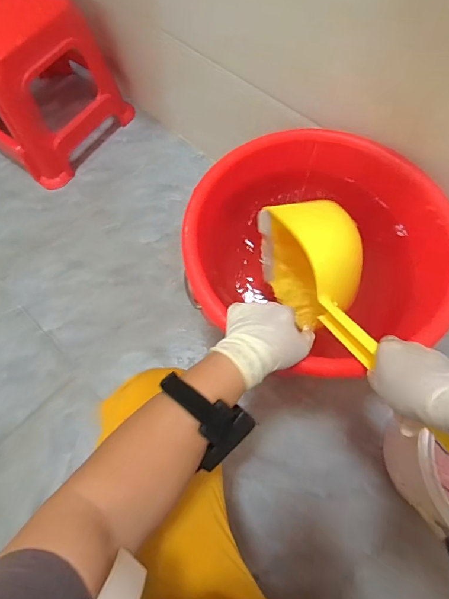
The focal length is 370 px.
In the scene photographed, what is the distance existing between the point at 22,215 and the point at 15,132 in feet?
0.675

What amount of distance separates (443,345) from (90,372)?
731 millimetres

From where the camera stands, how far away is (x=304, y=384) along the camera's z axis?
2.543 ft

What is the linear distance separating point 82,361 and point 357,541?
0.617m

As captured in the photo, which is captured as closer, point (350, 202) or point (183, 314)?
point (350, 202)

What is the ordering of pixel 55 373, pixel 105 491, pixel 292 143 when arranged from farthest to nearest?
pixel 55 373, pixel 292 143, pixel 105 491

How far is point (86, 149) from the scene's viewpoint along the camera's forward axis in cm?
96.6

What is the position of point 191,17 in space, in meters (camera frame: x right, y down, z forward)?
(-0.065, -0.563, 0.669)

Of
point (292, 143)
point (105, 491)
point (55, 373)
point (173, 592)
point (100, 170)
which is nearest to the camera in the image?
point (105, 491)

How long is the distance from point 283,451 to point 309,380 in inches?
5.61

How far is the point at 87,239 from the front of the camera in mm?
870

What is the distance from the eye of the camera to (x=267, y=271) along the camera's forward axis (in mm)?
609

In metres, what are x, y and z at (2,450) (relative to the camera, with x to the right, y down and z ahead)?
(-0.440, 0.294, 0.726)

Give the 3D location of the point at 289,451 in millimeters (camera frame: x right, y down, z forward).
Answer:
(120, 285, 750)

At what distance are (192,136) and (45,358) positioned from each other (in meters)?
0.678

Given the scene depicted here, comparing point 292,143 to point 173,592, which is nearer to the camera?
point 173,592

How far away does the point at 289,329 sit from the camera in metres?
0.426

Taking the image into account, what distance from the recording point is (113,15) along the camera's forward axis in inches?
32.83

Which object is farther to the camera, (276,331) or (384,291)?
(384,291)

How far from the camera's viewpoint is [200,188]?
52.4 centimetres

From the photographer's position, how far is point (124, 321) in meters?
0.834

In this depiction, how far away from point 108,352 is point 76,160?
0.540m

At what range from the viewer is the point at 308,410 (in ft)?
2.528
